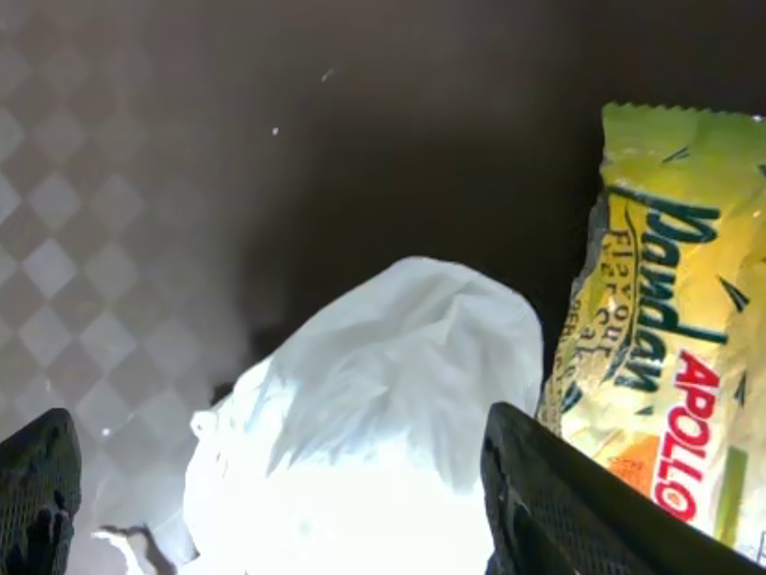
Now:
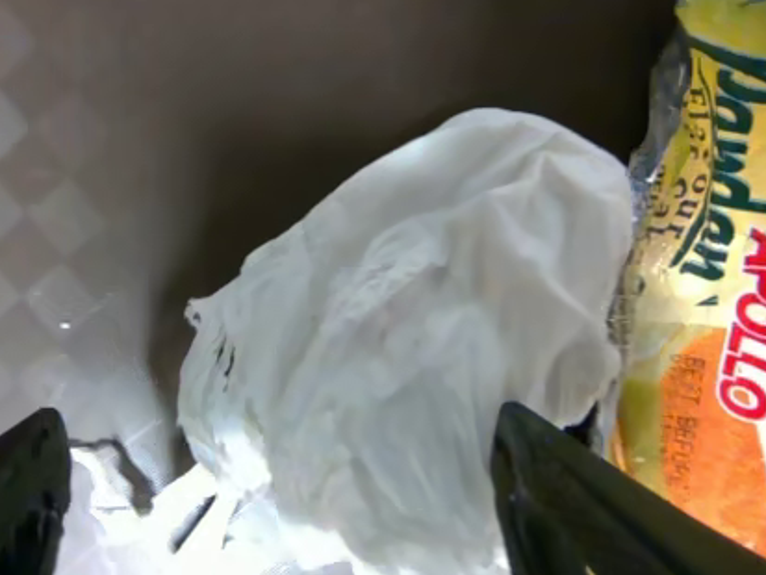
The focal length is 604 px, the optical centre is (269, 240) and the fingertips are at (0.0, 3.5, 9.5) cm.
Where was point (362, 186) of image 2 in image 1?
[322, 322]
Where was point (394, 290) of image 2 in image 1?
[346, 412]
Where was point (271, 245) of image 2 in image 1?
[255, 370]
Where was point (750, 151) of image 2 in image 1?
[677, 282]
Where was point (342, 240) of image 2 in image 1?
[307, 367]
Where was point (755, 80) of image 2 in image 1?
[680, 223]
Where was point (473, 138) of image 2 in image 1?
[406, 283]
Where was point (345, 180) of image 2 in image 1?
[310, 317]
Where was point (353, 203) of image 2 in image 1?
[314, 336]
